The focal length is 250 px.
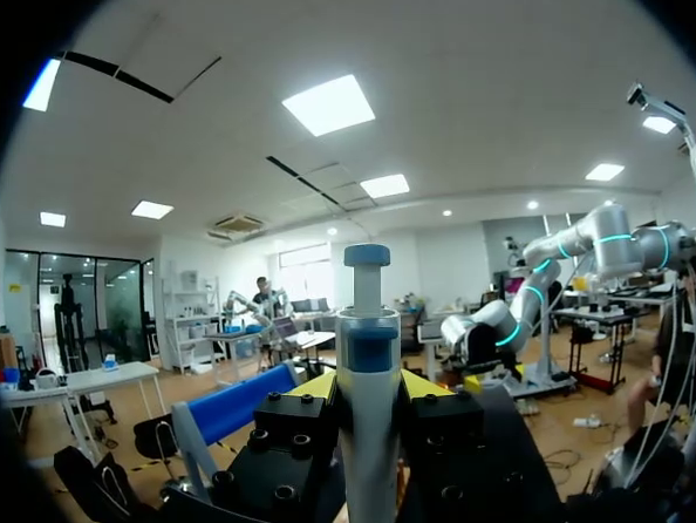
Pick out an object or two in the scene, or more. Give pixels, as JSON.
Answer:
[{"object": "blue plunger", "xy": [367, 339]}]

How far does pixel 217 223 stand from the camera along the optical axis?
3990mm

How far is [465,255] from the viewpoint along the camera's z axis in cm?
506.9

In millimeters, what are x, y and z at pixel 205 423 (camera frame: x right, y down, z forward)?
(-210, 224, 256)

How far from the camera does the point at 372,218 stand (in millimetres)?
4714

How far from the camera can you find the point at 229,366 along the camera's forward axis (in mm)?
3915

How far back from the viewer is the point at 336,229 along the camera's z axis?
5.13 meters

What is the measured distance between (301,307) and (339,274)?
1.30 m

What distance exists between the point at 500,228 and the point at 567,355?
133.20 inches

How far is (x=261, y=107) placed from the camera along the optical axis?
5.413 feet

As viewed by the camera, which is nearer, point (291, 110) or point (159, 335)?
point (291, 110)

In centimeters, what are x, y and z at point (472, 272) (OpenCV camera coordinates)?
(272.4, 21.5, 497.6)

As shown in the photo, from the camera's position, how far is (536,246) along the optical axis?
72.7 centimetres

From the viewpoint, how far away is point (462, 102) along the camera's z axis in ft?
5.51

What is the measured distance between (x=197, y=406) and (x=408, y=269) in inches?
213.25

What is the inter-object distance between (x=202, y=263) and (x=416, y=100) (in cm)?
489.1

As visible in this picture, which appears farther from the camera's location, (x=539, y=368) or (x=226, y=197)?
(x=226, y=197)

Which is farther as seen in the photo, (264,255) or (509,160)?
(264,255)
